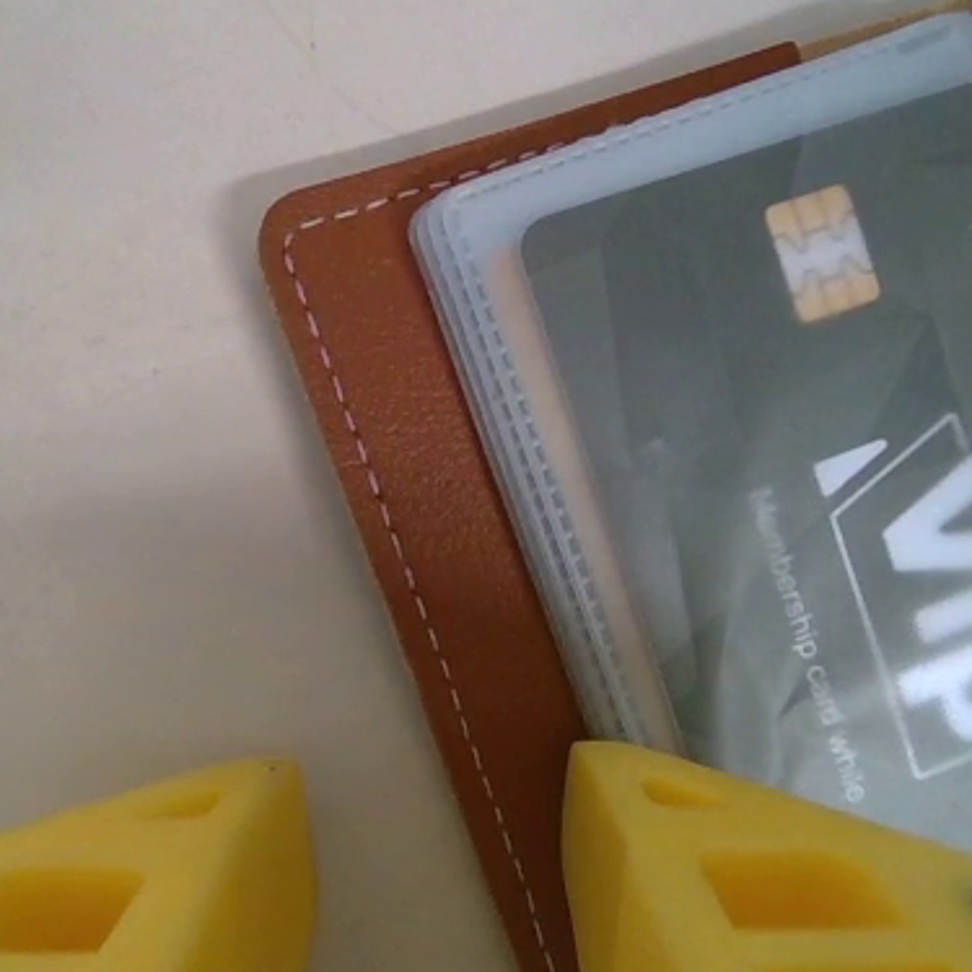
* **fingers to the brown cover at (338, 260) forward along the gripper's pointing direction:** 0.7 inches.
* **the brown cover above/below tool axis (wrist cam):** 1.8 inches up.
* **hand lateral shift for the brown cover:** 0.3 inches to the left.
